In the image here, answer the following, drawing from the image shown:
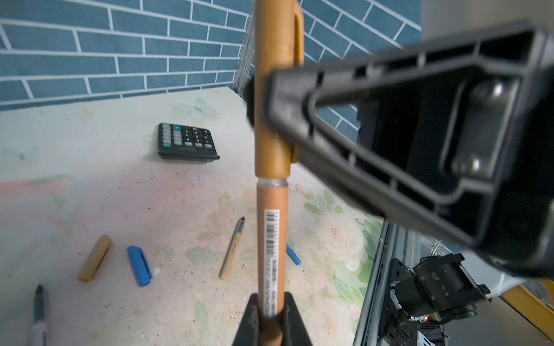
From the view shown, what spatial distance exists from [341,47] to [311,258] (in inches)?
21.58

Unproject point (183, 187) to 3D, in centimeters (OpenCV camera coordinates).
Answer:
(-17.5, -0.2, 39.4)

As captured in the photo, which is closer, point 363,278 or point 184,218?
point 184,218

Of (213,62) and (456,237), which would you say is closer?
(456,237)

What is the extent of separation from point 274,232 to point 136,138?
0.476 m

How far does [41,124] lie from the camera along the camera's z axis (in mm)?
362

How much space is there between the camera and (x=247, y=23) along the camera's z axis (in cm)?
64.8

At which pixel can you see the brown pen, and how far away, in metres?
(271,239), 0.071 metres

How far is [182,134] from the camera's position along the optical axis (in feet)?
1.512

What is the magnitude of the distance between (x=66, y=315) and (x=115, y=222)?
0.397 ft

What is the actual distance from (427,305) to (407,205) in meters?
0.423

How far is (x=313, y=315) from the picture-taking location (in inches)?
13.26

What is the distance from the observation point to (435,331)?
0.412 m

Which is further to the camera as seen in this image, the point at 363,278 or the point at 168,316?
the point at 363,278

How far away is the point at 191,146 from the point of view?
17.19 inches

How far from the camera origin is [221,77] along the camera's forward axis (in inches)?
28.00

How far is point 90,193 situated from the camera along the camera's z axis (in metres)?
0.320

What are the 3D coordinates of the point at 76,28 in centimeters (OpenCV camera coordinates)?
(-35.8, -28.1, 36.2)
